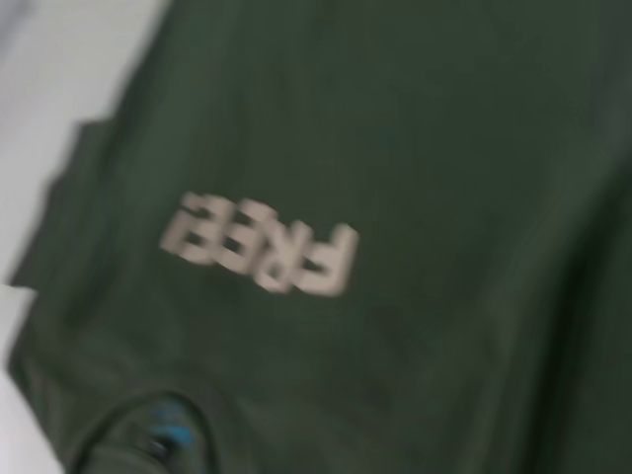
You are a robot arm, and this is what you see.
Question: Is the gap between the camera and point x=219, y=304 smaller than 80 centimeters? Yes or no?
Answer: yes

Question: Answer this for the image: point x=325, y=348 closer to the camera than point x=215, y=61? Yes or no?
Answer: yes

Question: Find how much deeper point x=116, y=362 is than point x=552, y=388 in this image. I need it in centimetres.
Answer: 17.5 centimeters

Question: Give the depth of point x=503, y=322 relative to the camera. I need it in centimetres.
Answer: 30.9 centimeters

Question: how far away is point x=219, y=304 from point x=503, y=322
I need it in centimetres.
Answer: 20.4 centimeters

